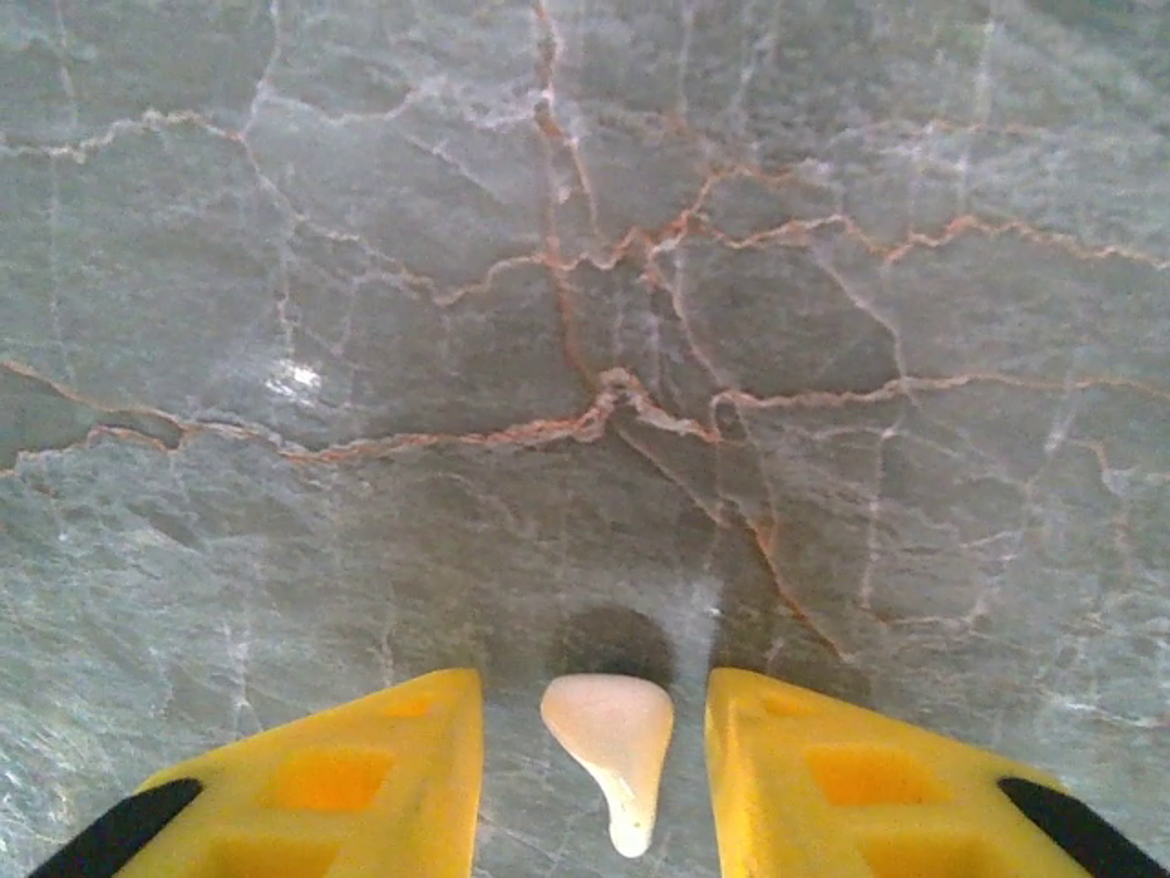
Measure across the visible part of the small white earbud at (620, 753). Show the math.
Actual size ≈ 1.2 cm
Edges: (588, 772), (674, 724)
Size in pixels = √((674 - 588)² + (772 - 724)²) = 98 px
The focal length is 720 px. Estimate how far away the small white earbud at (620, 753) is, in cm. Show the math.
Depth = focal length · actual size / size in pixels = 720 · 1.2 / 98 = 8.8 cm
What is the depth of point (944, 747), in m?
0.07
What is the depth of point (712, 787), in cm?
9.0
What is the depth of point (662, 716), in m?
0.09
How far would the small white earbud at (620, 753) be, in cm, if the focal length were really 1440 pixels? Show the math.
Depth = focal length · actual size / size in pixels = 1440 · 1.2 / 98 = 17.6 cm
